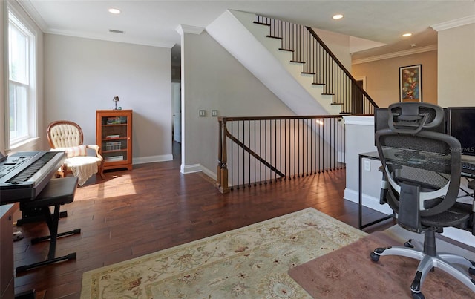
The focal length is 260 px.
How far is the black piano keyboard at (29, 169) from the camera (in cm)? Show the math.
Edges: (11, 183), (57, 151)
Physical span: about 38.6 cm
Span in pixels = sqrt((57 - 11)^2 + (183 - 151)^2) = 56 px
Distance from the camera = focal length * physical span / span in pixels = 260 * 38.6 / 56 = 179.2 cm
